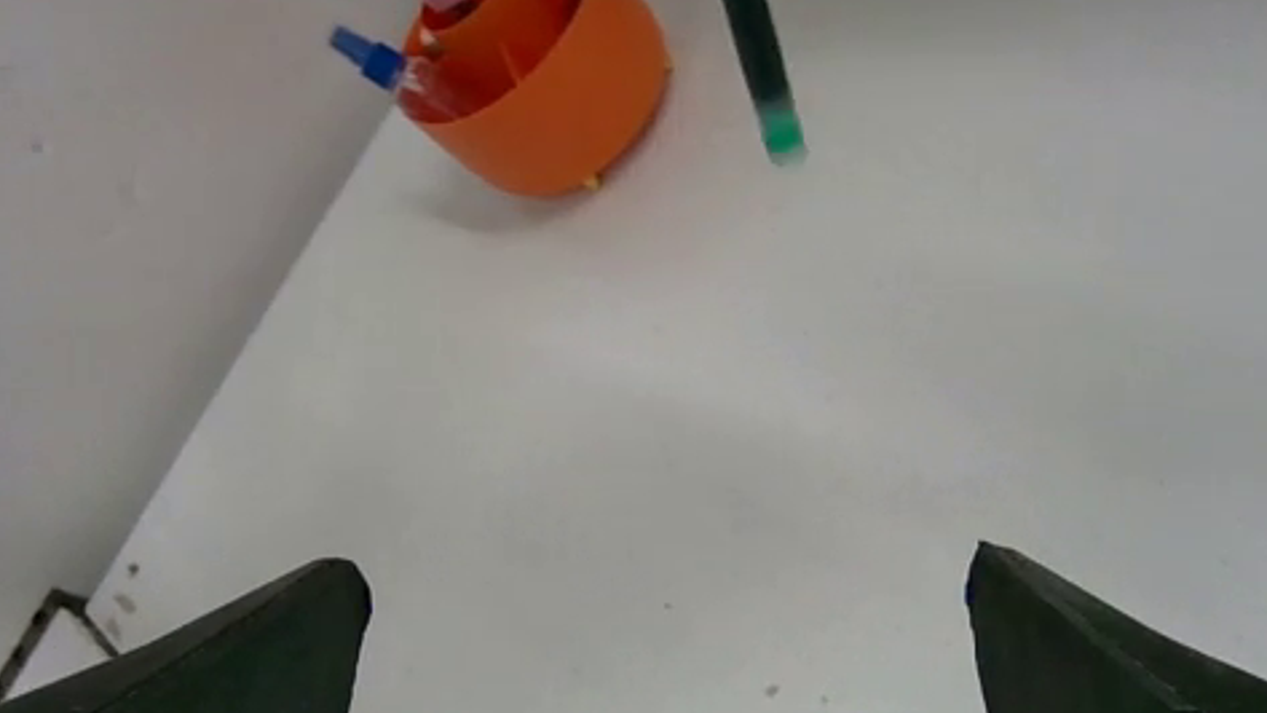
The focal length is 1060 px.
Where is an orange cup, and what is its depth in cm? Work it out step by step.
Position in the image: (574, 111)
Endpoints: (490, 32), (649, 121)
Size in pixels = sqrt((649 - 490)^2 + (121 - 32)^2) = 182 px
True size ≈ 9.9 cm
Distance = focal length * true size / size in pixels = 1060 * 9.9 / 182 = 57.7 cm
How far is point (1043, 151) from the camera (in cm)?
48.6
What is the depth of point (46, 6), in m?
0.665
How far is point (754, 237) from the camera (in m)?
0.557
